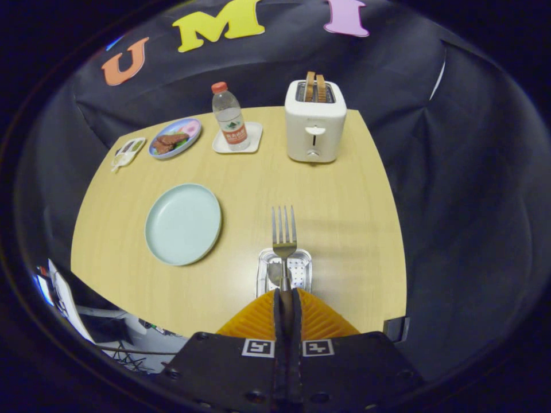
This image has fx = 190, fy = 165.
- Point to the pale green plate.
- x=183, y=223
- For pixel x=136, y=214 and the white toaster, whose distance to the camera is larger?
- Pixel x=136, y=214.
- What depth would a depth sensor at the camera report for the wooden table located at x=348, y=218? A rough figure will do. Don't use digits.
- Fourteen inches.
